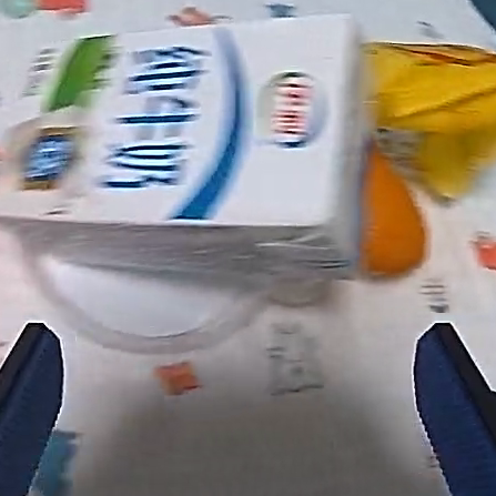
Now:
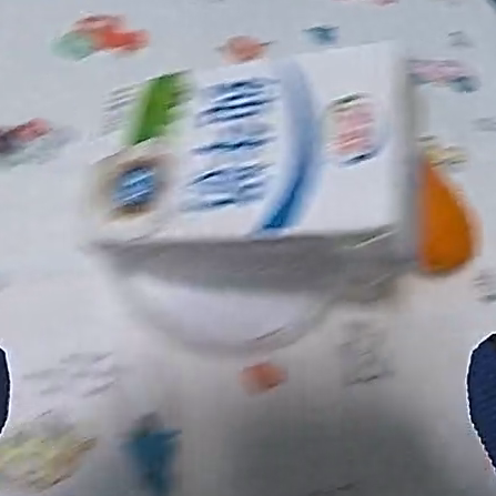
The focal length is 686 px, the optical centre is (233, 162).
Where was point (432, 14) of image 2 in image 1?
[399, 1]
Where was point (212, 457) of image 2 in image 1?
[116, 464]
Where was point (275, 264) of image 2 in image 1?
[198, 255]
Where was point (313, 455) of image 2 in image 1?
[227, 470]
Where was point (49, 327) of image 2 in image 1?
out of view
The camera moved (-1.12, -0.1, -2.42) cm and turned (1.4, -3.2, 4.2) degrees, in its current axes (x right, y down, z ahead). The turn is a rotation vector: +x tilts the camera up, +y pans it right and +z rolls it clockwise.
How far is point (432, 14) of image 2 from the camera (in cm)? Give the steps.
Same point in image 1: (399, 1)
Lens distortion: too large to triangulate
Estimated depth: about 42.3 cm
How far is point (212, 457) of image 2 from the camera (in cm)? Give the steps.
Same point in image 1: (116, 464)
Lens distortion: too large to triangulate
Estimated depth: about 21.3 cm
